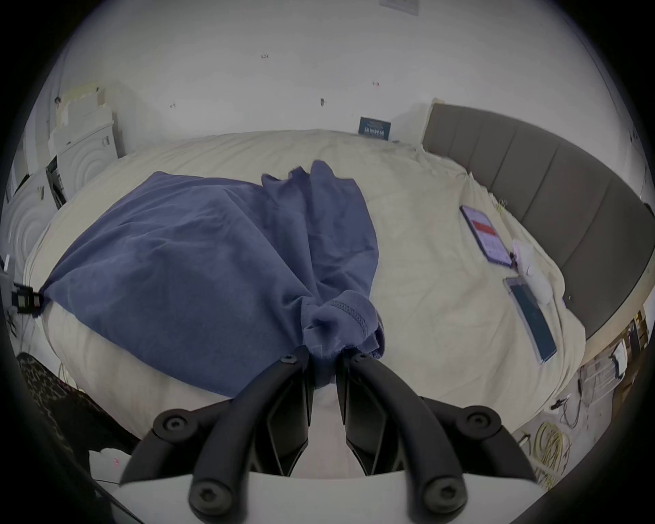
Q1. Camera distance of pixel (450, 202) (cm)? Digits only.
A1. 37.9

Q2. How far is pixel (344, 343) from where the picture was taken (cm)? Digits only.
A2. 10.0

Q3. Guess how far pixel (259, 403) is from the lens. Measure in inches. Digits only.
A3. 2.1

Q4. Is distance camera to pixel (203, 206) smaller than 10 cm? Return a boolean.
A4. False

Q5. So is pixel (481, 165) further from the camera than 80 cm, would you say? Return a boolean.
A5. False

